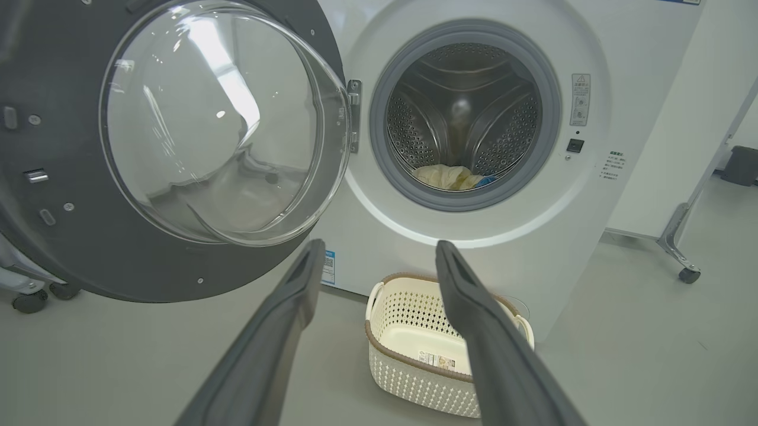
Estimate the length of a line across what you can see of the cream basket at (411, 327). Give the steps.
Actual size ≈ 24.9 cm
Opposite edges: (400, 274), (428, 406)
Apparent size = √((428 - 400)² + (406 - 274)²) = 135 px
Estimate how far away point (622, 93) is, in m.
0.41
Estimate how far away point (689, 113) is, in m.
0.91
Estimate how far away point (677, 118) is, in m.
0.92
